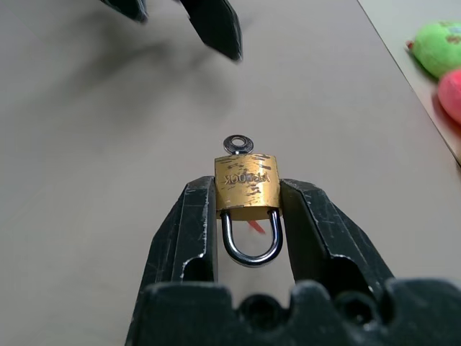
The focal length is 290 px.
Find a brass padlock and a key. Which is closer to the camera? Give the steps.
Brass padlock: pixel (246, 189), depth: about 9.7 cm
Key: pixel (238, 144), depth: about 12.6 cm
Comparison: 9.7 < 12.6
Closer to the camera: brass padlock
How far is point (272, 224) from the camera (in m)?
0.098
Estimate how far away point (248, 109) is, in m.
0.206
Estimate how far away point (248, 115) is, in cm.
20.4
